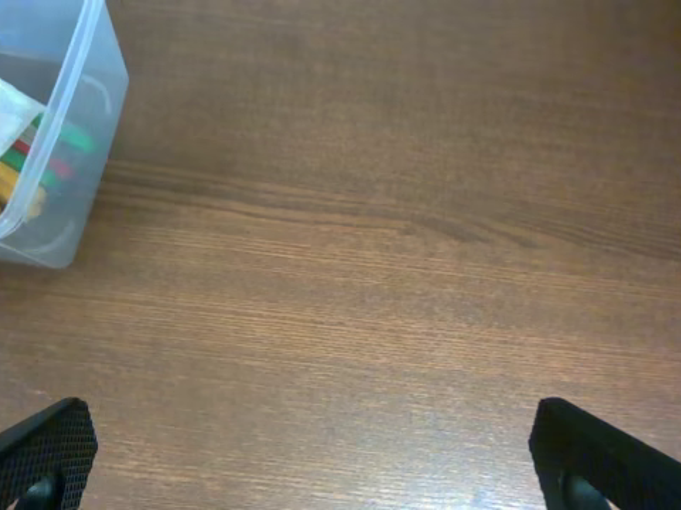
> the depth at the surface at (176, 61)? No need to be exact.
14in.
> Do you think the surface at (71, 288) or the surface at (589, 295) is closer to the camera?
The surface at (71, 288).
> By how much does the camera's distance to the surface at (548, 87) exceed its distance to the surface at (413, 218)? No need to be exact.
2in.
> The surface at (139, 223) — depth? No need to be exact.
12in.
> Range to the surface at (393, 403)? No need to be exact.
12in.
